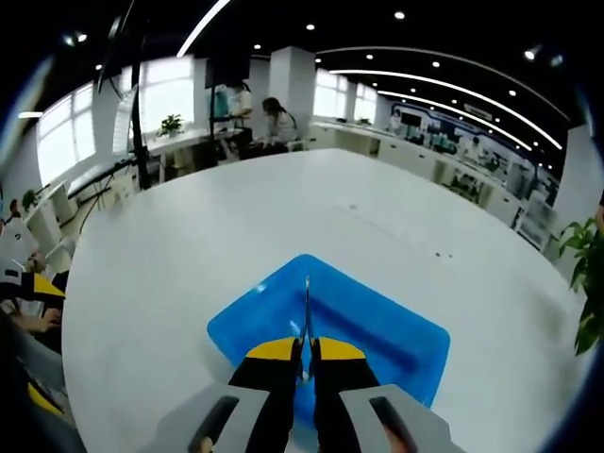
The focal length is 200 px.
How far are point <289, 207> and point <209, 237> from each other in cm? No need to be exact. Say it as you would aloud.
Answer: Seventeen centimetres.
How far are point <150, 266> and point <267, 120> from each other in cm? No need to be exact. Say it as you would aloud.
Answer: Two hundred eighteen centimetres.
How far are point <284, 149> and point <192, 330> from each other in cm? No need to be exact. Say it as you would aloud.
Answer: Two hundred ten centimetres.
